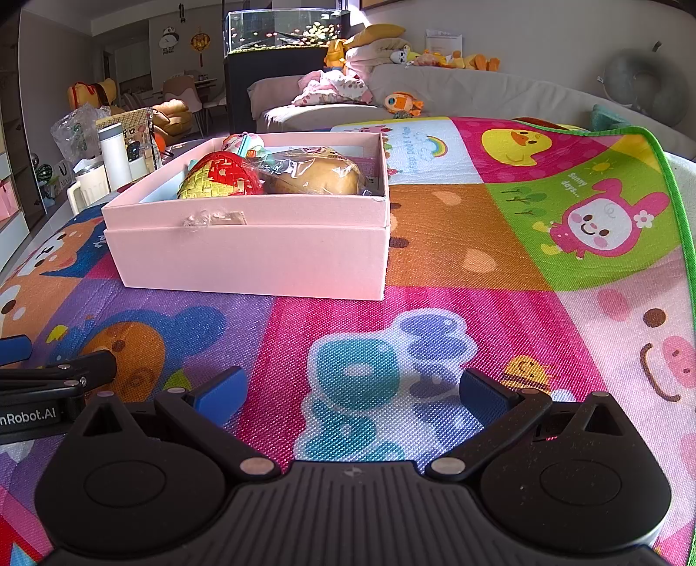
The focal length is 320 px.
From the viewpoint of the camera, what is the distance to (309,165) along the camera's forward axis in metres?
0.186

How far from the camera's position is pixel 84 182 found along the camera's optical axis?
53.4 centimetres

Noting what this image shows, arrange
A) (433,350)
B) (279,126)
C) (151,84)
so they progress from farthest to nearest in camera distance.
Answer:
(151,84), (279,126), (433,350)

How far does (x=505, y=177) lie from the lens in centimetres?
34.9

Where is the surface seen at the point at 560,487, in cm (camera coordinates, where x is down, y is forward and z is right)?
(3.4, 4.1, 3.6)

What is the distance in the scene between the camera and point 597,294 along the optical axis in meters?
0.196

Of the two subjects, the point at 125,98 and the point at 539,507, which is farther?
the point at 125,98

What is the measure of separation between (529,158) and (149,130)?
983 millimetres

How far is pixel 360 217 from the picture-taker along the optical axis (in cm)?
16.4

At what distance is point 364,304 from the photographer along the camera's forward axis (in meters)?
0.197

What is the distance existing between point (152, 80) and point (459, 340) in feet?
18.511

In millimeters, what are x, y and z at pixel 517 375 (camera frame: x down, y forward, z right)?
(43, 153, 87)

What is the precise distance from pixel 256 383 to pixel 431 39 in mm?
1931

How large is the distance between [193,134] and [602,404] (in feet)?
13.172

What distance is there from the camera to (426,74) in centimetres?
125.9

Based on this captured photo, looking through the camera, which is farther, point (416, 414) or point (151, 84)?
point (151, 84)

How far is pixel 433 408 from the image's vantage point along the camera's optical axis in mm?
140

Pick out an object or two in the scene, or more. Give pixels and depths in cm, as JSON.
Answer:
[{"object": "pouch", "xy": [218, 180], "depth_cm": 17.3}, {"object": "bun", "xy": [322, 176], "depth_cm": 18.3}, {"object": "mat", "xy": [479, 269], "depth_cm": 22.8}, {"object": "box", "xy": [261, 256], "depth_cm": 18.1}]
